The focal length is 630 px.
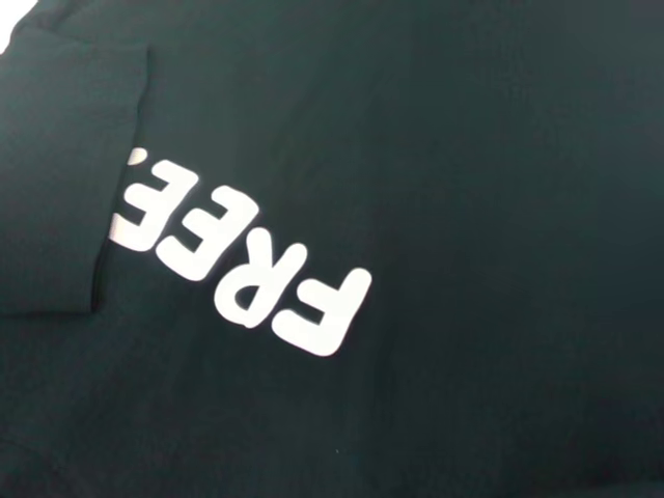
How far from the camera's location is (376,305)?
29.4 centimetres

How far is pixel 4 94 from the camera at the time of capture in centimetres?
40.7

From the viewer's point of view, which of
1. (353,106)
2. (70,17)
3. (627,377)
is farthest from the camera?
(70,17)

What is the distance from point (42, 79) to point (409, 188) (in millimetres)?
254

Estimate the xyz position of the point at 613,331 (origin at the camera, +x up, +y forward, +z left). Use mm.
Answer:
(-35, 270, -117)

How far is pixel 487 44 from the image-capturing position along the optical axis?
0.356m

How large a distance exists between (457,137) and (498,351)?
0.118 metres

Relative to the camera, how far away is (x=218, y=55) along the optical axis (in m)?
0.390

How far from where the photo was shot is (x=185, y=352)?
0.299 metres

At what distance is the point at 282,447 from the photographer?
0.886 feet

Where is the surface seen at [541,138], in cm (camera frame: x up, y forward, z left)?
(5.7, 32.1, -10.3)

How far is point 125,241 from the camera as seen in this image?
335 mm

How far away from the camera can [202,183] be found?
0.345m

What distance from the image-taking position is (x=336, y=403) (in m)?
0.275

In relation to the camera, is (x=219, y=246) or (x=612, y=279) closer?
(x=612, y=279)

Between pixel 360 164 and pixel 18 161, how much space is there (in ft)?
0.670

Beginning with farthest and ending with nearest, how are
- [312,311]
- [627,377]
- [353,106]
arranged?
1. [353,106]
2. [312,311]
3. [627,377]

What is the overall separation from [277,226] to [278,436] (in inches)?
4.17

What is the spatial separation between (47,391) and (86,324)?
36 mm

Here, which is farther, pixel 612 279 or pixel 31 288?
pixel 31 288

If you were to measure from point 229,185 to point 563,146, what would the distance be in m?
0.174

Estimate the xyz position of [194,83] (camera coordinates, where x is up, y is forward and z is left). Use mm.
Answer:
(101, 382, 87)
